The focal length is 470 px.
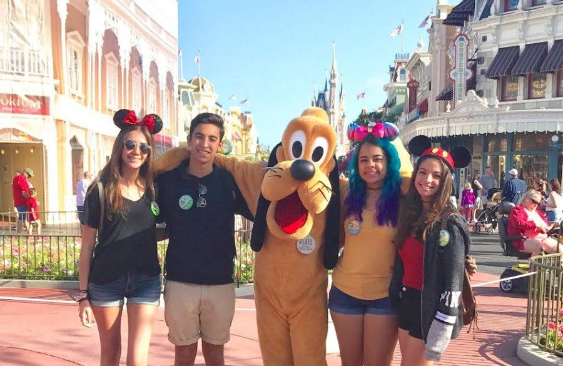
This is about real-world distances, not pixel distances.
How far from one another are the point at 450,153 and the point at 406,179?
1.05ft

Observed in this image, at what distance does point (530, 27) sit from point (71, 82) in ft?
58.4

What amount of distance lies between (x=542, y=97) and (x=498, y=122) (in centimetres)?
228

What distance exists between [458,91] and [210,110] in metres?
29.2

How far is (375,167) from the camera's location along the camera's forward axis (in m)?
2.87

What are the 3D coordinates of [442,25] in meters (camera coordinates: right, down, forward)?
(8.95, -8.76, 26.38)

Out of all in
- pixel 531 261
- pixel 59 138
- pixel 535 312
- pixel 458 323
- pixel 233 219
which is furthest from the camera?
pixel 59 138

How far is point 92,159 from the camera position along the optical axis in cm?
1573

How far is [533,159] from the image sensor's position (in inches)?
777

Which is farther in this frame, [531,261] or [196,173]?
[531,261]

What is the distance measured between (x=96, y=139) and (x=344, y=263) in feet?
49.0

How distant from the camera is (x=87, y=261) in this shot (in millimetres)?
2818

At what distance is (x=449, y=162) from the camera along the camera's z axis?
2.75 m

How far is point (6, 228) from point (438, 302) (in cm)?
1117

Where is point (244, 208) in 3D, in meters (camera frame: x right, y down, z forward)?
(-0.25, 0.17, 3.20)

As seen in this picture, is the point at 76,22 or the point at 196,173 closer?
the point at 196,173

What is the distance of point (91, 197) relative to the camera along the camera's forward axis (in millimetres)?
2793

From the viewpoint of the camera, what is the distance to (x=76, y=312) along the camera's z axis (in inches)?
216

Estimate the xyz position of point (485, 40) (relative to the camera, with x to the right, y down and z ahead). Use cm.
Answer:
(898, -629, 2094)

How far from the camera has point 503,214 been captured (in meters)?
8.62

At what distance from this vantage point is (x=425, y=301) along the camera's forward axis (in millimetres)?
2537

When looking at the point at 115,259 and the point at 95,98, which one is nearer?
the point at 115,259

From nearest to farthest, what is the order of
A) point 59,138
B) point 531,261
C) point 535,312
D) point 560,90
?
point 531,261
point 535,312
point 59,138
point 560,90
